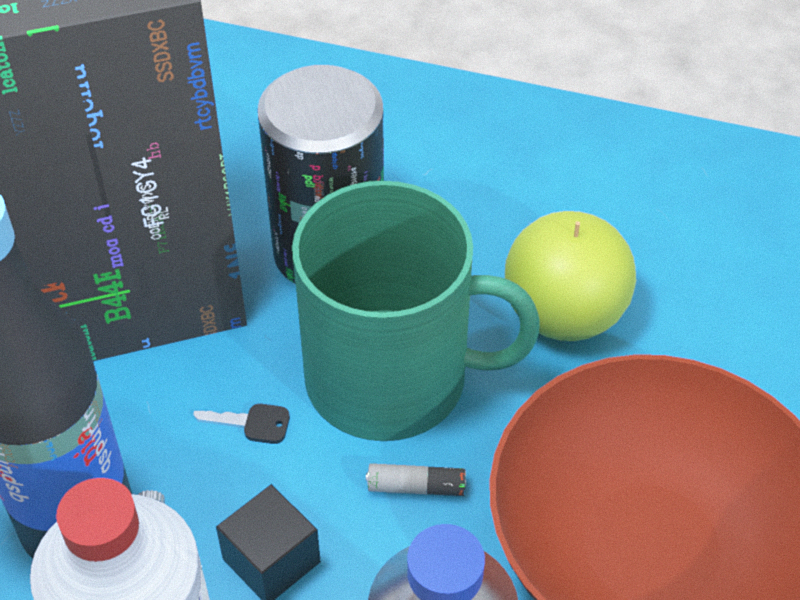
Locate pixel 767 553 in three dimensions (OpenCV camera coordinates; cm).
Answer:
(18.1, 12.5, 66.9)

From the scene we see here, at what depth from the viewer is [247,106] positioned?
2.905 feet

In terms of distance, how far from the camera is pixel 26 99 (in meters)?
0.60

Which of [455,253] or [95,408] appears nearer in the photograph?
[95,408]

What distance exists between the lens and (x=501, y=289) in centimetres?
67.1

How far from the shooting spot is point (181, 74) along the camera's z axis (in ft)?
2.03

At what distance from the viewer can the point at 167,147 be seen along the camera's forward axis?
65.0cm

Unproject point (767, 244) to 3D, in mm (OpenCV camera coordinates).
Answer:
(219, -33, 811)

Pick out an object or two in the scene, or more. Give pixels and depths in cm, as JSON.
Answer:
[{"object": "battery", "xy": [416, 479], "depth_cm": 69.4}, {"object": "key", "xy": [253, 422], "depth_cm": 72.7}]

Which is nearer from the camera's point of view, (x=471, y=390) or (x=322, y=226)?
(x=322, y=226)

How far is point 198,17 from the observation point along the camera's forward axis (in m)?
0.60

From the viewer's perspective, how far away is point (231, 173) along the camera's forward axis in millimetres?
848

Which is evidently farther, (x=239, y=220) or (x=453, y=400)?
(x=239, y=220)

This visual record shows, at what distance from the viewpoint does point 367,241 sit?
0.73 m

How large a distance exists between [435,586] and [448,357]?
7.43 inches

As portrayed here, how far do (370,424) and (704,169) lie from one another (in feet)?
0.95

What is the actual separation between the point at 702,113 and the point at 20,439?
1512mm
